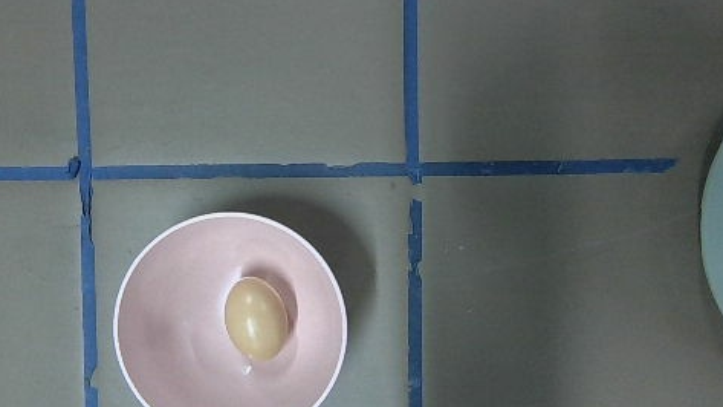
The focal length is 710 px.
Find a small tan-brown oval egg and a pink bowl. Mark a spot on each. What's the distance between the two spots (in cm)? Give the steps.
Small tan-brown oval egg: at (256, 317), depth ≈ 48.2 cm
Pink bowl: at (184, 369), depth ≈ 49.0 cm
Gap across the image ≈ 6.3 cm
Depth gap = 49.0 - 48.2 = 0.8 cm
Total distance = √(gap across the image² + depth gap²) = √(6.3² + 0.8²) = 6.4 cm
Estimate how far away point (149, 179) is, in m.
0.52
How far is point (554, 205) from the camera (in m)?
0.51
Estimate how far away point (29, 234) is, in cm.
52.4
